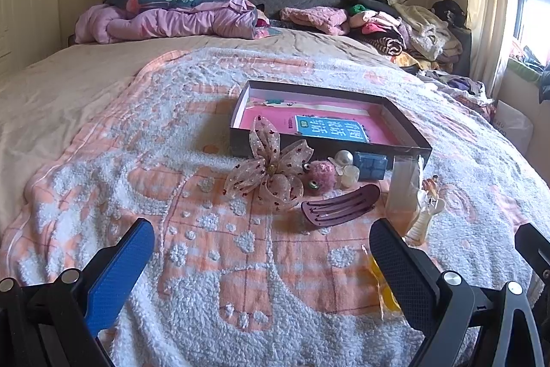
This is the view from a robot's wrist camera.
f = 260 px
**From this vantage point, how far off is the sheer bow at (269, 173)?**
It's roughly 11.5 inches from the lens.

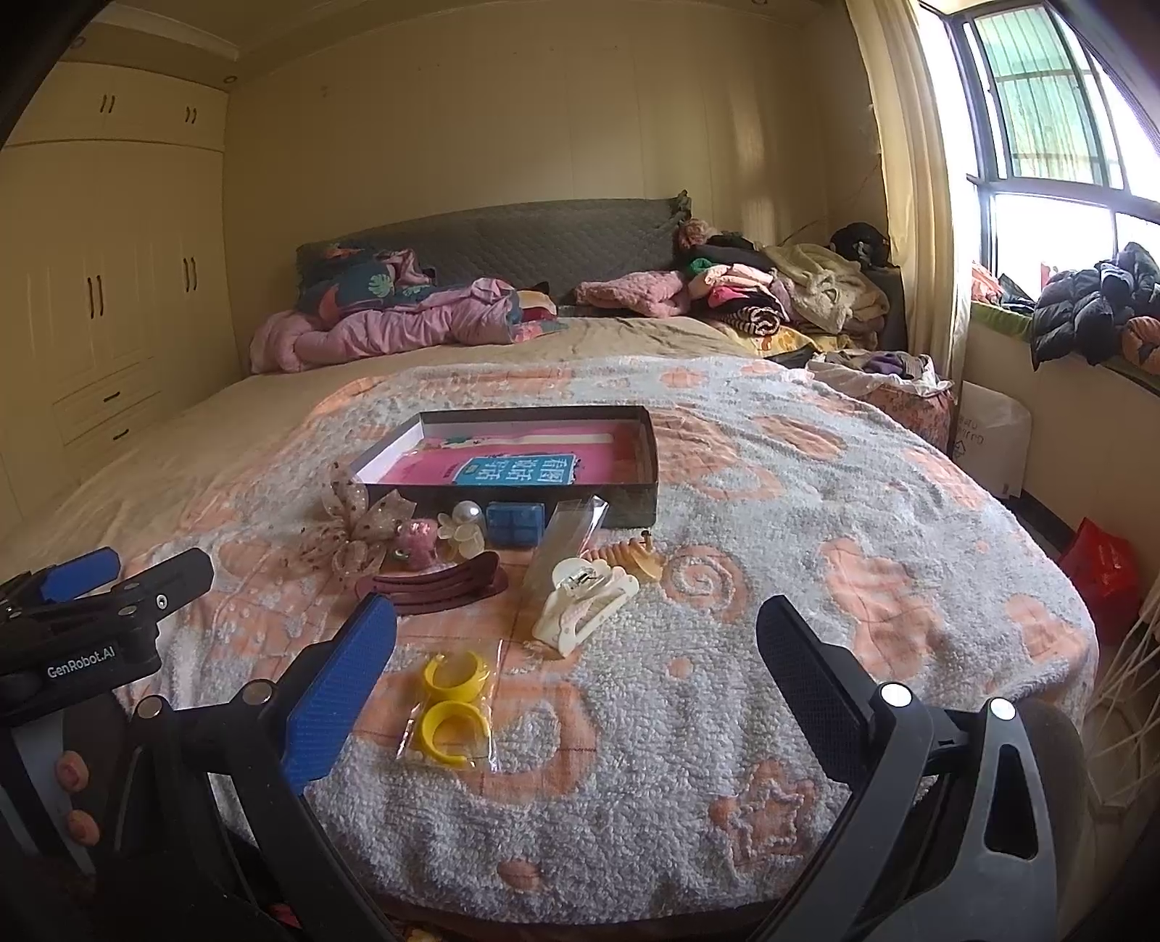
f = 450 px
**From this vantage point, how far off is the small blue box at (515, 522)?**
It's roughly 13.1 inches from the lens.

